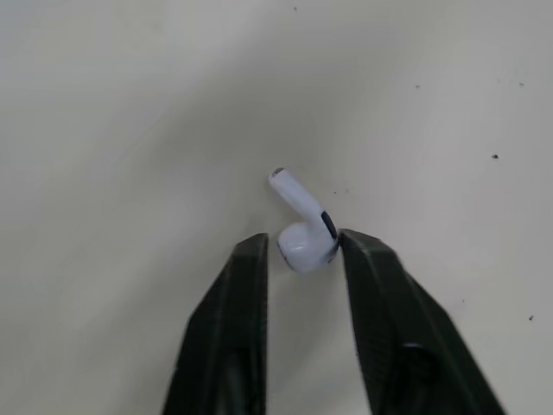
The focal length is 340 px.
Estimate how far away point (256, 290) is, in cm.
7.1
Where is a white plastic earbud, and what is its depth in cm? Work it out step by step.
Pixel: (308, 244)
Endpoints: (274, 171), (321, 266)
Apparent size = √((321 − 274)² + (266 − 171)²) = 106 px
Real size ≈ 3.0 cm
Distance from the camera = focal length × real size ÷ apparent size = 340 × 3.0 ÷ 106 = 9.6 cm
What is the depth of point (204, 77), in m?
0.096
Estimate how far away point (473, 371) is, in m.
0.062
